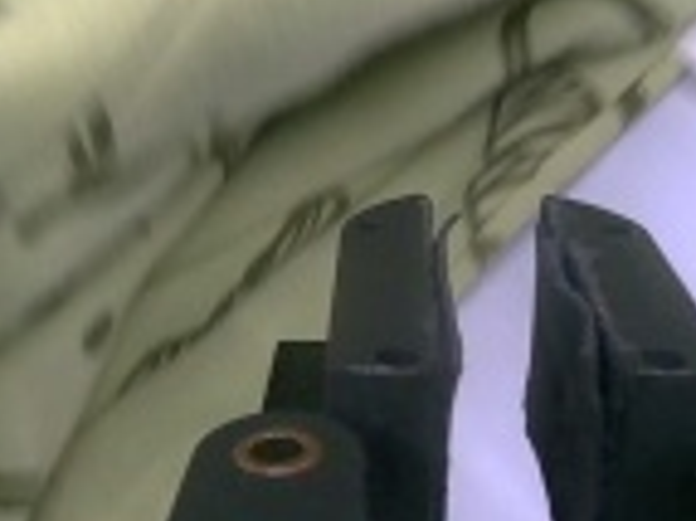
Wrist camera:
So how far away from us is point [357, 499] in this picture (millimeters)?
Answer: 65 mm
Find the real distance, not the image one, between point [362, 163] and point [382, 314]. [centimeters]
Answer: 5.8 cm
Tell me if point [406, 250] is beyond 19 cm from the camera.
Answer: nope
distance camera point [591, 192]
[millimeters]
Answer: 153 mm
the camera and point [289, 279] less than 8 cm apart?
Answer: nope
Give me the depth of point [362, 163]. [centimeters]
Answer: 13.8 cm
